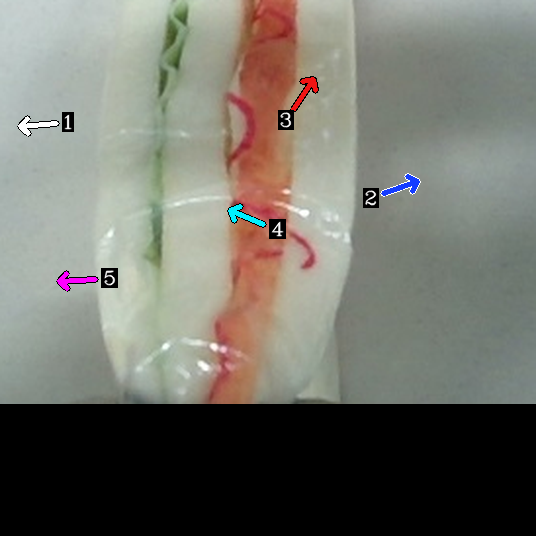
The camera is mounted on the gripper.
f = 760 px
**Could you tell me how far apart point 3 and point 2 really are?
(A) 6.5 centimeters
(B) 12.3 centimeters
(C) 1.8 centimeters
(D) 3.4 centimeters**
(A)

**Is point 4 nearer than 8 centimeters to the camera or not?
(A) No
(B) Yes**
(A)

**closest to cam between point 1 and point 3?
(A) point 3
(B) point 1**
(A)

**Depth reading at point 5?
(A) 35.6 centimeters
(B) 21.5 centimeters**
(B)

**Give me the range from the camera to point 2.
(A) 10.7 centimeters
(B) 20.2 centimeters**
(B)

